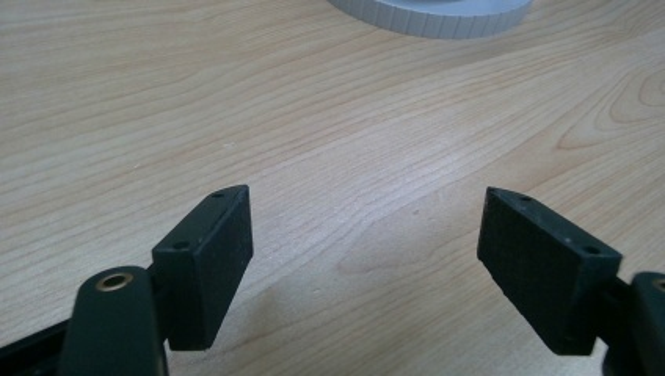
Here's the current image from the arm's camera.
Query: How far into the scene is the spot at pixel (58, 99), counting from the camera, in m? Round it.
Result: 0.16 m or so.
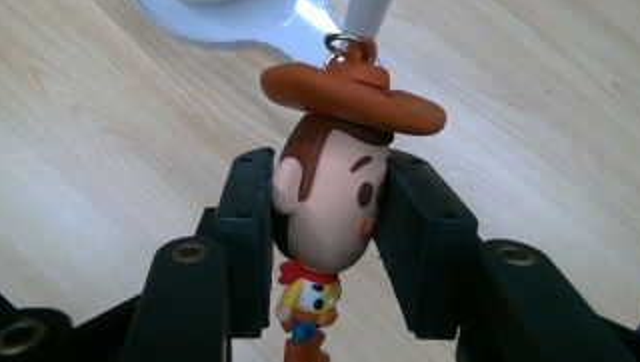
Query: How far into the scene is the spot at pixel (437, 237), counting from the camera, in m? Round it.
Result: 0.08 m or so.
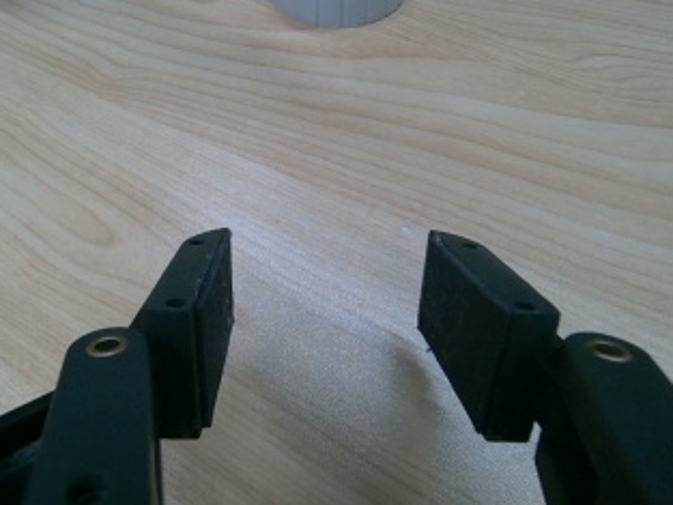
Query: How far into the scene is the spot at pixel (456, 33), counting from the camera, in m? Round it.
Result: 0.19 m or so.
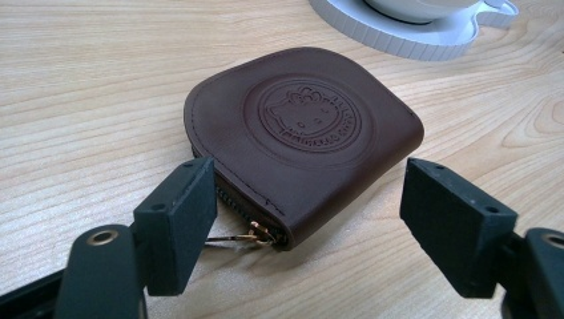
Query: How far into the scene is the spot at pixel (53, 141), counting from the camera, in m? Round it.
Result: 0.13 m or so.
